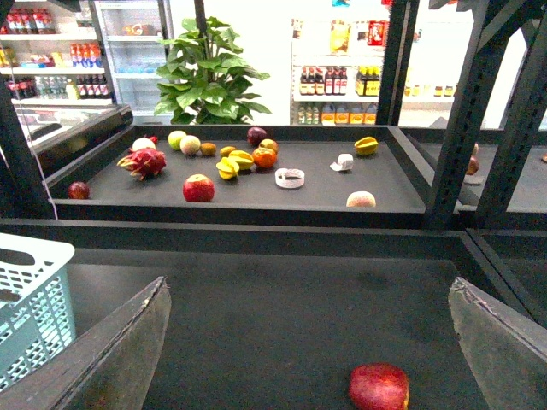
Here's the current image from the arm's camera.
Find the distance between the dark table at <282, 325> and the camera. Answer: About 0.649 m.
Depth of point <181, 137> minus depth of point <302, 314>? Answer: About 0.782 m.
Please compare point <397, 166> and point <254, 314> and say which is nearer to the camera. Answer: Point <254, 314>.
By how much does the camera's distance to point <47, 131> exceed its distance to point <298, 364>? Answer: About 0.714 m.
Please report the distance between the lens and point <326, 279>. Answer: About 0.753 m.
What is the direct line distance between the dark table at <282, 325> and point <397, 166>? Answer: About 0.850 m.
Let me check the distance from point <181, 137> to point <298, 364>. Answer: About 1.134 m.
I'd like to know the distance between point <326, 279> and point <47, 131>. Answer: About 1.206 m.
